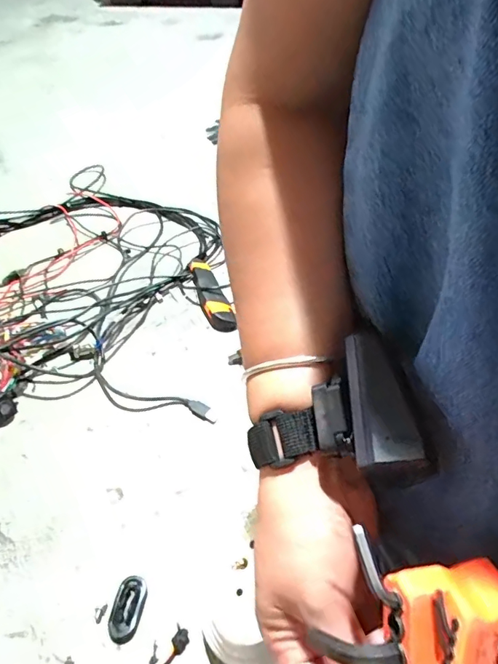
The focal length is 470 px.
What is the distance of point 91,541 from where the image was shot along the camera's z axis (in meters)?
0.466

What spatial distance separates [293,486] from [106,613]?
11.65 inches

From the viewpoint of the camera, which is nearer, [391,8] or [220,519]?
[391,8]

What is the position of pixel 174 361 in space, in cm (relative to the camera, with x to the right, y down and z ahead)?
(-10.0, 3.9, 63.0)

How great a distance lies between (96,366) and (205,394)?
155 mm

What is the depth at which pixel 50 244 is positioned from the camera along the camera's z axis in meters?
0.804

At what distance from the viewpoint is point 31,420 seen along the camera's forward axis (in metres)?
0.566

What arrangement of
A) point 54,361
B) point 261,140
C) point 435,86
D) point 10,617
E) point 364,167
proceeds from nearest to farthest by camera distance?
point 435,86 → point 364,167 → point 261,140 → point 10,617 → point 54,361

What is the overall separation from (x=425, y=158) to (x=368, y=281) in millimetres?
69

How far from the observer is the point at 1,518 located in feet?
1.583

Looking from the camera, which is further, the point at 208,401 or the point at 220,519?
the point at 208,401

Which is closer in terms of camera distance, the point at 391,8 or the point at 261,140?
the point at 391,8

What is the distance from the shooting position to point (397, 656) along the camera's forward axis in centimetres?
17.2

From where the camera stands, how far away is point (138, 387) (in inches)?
23.12

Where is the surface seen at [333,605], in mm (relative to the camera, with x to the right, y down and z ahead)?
(38, 124, 213)

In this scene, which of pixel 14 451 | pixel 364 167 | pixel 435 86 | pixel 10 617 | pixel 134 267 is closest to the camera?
pixel 435 86

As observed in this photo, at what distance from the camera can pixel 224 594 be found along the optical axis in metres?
0.364

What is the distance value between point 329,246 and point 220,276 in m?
0.521

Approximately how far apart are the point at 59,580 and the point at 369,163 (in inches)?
17.76

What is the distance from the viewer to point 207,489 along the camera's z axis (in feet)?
1.647

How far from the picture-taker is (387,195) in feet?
0.685

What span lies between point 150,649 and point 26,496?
207 millimetres

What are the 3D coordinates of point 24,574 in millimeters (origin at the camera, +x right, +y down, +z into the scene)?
(-213, 230, 445)
